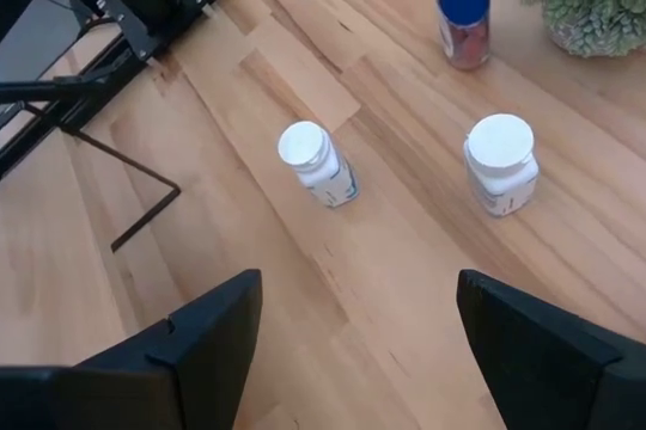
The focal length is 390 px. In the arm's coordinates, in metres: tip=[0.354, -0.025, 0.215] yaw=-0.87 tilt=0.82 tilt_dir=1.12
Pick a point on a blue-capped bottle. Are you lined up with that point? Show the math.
Blue-capped bottle: at (464, 19)
Going straight down, the gripper lands at: (454, 337)
Gap right in the image ≈ 0.042 m
Gap up in the image ≈ 0.234 m
Image right, in the arm's axes = (cos(yaw), sin(yaw)) = (cos(-0.87), sin(-0.87)) = (0.645, -0.764)
Image up, in the arm's axes = (-sin(yaw), cos(yaw)) = (0.764, 0.645)
Move = gap right * image right + gap up * image up = 0.042 * (0.645, -0.764) + 0.234 * (0.764, 0.645) = (0.206, 0.119) m
New position = tip + move = (0.354, -0.025) + (0.206, 0.119) = (0.560, 0.094) m
Distance to move = sqrt(0.206^2 + 0.119^2) = 0.238 m
Lined up (within 0.02 m)? 0.238 >= 0.02, so no
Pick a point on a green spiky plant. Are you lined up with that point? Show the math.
Green spiky plant: at (597, 28)
Going straight down, the gripper lands at: (454, 337)
Gap right in the image ≈ 0.122 m
Gap up in the image ≈ 0.191 m
Image right, in the arm's axes = (cos(yaw), sin(yaw)) = (cos(-0.87), sin(-0.87)) = (0.645, -0.764)
Image up, in the arm's axes = (-sin(yaw), cos(yaw)) = (0.764, 0.645)
Move = gap right * image right + gap up * image up = 0.122 * (0.645, -0.764) + 0.191 * (0.764, 0.645) = (0.225, 0.030) m
New position = tip + move = (0.354, -0.025) + (0.225, 0.030) = (0.579, 0.005) m
Distance to move = sqrt(0.225^2 + 0.030^2) = 0.227 m
Lined up (within 0.02 m)? 0.227 >= 0.02, so no
